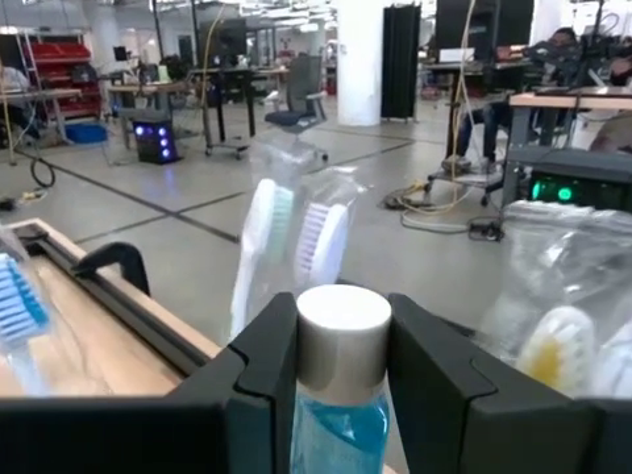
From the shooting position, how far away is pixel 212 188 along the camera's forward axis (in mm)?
3739

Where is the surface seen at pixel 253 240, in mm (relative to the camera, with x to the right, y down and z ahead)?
(-23, 1, 158)

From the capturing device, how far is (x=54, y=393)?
32.6cm

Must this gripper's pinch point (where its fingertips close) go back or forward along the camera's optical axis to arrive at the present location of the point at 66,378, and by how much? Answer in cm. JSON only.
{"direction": "forward", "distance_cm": 23.6}

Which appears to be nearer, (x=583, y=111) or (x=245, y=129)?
(x=583, y=111)

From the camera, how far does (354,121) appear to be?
5989 millimetres

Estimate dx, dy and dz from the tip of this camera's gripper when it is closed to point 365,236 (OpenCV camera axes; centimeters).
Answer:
(30.5, -2.3, 264.7)

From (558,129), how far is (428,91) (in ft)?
14.259

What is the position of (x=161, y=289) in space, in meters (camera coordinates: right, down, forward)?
(-0.802, 0.269, 2.186)

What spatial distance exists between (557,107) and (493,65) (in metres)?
0.686

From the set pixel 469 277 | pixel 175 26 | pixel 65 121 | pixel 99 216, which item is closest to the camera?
pixel 469 277

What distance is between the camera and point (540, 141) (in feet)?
8.584

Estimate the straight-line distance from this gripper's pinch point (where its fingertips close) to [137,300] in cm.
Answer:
37.0

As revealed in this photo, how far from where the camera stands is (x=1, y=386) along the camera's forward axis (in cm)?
33.6

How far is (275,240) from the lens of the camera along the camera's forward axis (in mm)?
156

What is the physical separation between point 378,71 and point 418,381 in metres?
6.186

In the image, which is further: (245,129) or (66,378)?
(245,129)

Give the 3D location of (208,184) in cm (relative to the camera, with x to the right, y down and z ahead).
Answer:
(-98.0, -47.3, 386.8)

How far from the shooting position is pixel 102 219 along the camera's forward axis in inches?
123.98

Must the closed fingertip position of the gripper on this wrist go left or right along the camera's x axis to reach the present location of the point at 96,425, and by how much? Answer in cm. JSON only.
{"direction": "left", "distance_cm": 2.4}

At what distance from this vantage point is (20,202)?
138.64 inches

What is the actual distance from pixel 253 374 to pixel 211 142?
16.696 feet

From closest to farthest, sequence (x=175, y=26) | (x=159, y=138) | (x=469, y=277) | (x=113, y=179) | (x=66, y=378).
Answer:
1. (x=66, y=378)
2. (x=469, y=277)
3. (x=113, y=179)
4. (x=159, y=138)
5. (x=175, y=26)

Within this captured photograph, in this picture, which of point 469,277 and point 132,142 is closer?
point 469,277

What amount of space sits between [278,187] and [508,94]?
3.209m

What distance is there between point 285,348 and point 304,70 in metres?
4.625

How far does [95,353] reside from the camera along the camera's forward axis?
1.227 ft
